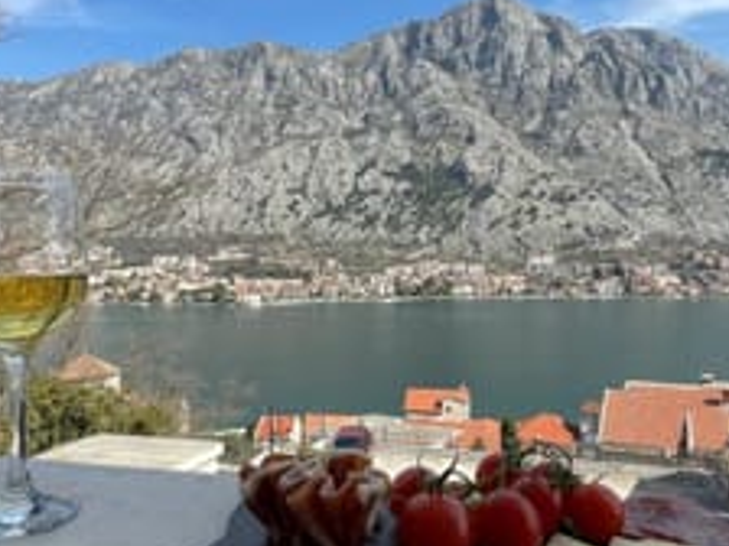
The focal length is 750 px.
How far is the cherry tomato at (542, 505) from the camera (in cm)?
52.8
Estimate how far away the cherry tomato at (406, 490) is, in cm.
59.2
